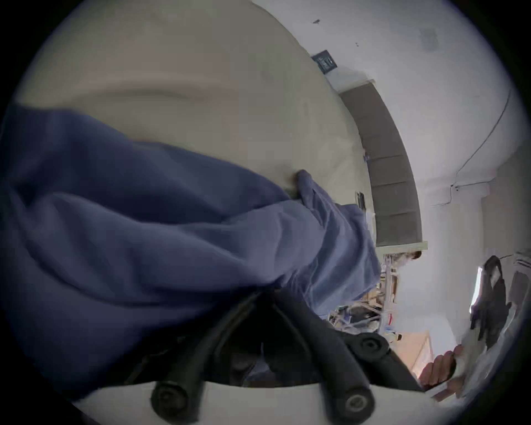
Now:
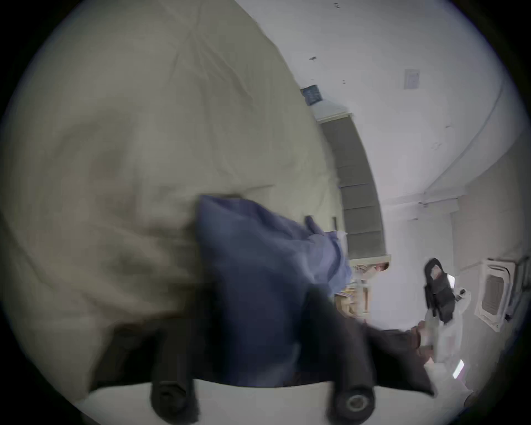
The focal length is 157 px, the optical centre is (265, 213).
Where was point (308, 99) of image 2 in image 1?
[322, 67]
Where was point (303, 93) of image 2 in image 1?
[315, 61]
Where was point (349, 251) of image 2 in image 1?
[379, 236]
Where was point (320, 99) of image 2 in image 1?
[334, 65]
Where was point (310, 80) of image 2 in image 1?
[319, 45]
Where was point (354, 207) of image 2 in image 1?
[385, 184]
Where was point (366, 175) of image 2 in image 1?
[395, 146]
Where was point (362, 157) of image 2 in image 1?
[390, 126]
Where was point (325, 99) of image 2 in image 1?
[340, 66]
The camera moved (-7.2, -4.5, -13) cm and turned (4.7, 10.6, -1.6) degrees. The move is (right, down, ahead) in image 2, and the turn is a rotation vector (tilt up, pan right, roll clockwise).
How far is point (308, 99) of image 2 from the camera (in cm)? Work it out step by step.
Match in image 1: (322, 67)
Lens distortion: too large to triangulate
Depth ~ 99.6 cm
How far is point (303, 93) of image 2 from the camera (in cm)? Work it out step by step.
Match in image 1: (315, 61)
Lens distortion: too large to triangulate
Depth ~ 93.9 cm
